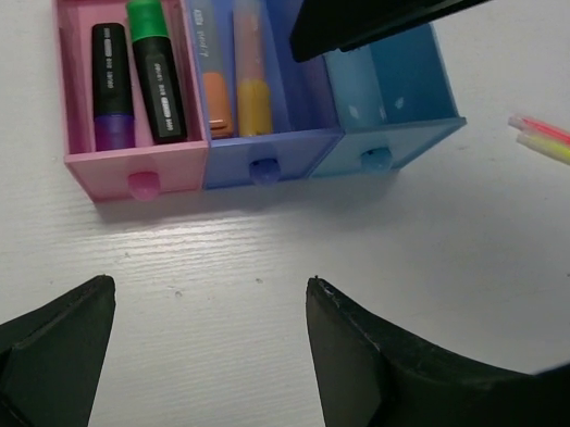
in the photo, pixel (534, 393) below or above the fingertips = Below
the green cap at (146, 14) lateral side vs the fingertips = Left
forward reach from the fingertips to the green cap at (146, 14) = 22.7 centimeters
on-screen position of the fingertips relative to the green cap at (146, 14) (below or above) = Below
